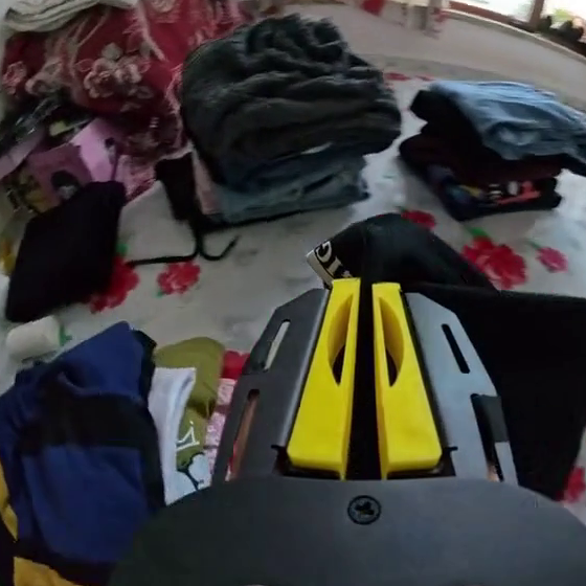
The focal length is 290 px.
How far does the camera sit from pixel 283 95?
1.147 ft

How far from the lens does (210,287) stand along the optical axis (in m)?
0.50

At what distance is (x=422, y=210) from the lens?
21.93 inches

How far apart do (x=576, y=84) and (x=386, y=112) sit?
6.240 ft

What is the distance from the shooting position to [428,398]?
70 mm

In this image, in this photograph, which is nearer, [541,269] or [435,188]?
[541,269]

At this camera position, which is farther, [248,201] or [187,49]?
[187,49]

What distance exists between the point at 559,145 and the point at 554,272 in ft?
0.85

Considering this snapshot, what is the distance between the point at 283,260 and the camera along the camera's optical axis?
51.4 centimetres

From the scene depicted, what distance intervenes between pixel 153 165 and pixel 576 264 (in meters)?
1.07

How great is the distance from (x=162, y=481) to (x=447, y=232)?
58.3 centimetres

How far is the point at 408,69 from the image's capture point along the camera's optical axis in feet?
3.70

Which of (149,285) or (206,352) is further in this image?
(149,285)

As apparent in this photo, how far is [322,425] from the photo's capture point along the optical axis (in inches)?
2.71

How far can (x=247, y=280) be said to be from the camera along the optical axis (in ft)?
1.63

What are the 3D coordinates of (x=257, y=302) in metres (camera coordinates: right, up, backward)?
(-0.056, -0.015, -0.469)

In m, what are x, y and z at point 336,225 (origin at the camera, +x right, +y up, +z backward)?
(0.080, 0.130, -0.550)
